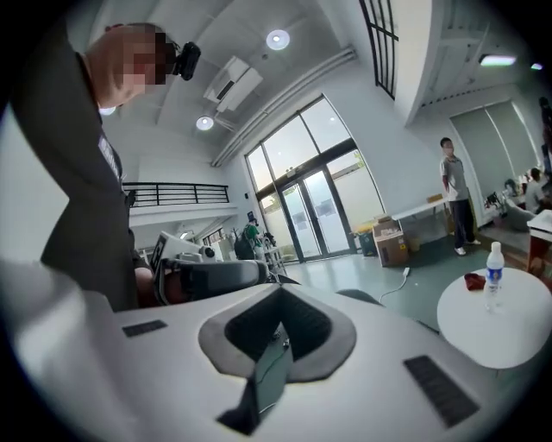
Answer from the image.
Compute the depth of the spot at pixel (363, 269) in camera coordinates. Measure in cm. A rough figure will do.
Approximately 203 cm.
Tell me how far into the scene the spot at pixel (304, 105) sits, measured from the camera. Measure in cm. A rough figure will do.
That's 308 cm.
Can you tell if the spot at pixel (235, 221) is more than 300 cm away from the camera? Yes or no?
Yes
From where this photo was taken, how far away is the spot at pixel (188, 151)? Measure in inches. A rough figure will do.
The camera is 153 in from the spot at pixel (188, 151).
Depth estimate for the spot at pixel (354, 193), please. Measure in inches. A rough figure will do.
Maybe 112 in.
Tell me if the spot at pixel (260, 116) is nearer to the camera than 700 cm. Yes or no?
Yes
